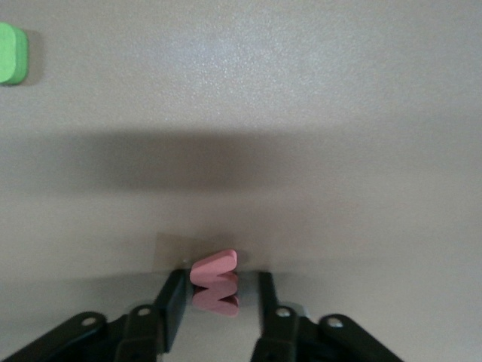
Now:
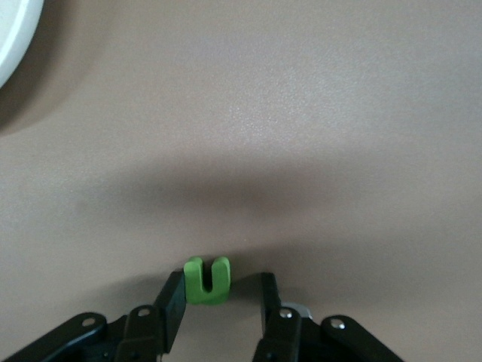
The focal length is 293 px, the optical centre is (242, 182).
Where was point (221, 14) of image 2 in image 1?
out of view
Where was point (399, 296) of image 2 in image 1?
[220, 126]
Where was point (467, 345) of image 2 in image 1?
[277, 190]
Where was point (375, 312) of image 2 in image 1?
[192, 139]
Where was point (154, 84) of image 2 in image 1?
out of view
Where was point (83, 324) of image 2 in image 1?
on the gripper
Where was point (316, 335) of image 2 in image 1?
on the gripper
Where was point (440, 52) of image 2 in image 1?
out of view
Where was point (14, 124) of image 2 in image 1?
out of view
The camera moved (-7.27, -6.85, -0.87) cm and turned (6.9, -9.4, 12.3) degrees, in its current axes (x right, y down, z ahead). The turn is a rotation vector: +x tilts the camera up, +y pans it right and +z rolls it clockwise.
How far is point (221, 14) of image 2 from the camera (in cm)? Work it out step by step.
In image 1: out of view, so can't triangulate
Estimated depth ≈ 14.4 cm
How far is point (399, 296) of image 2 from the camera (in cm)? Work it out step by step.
In image 1: (220, 126)
Lens distortion: small
Corrected for the turn = (220, 126) rotated by (-6.9, 9.4, -12.3) degrees = (260, 163)
Disparity in x = 260 − 399 = -139 px
Pixels from centre = 260 − 242 = 18 px
Depth = (focal length × move right − pixels from centre × move ahead) / disparity = (293 × (-7.27) − 18 × (-0.87)) / (-139) = (-2130.11 − (-15.66)) / (-139) = -2114.45 / (-139) = 15.2 cm
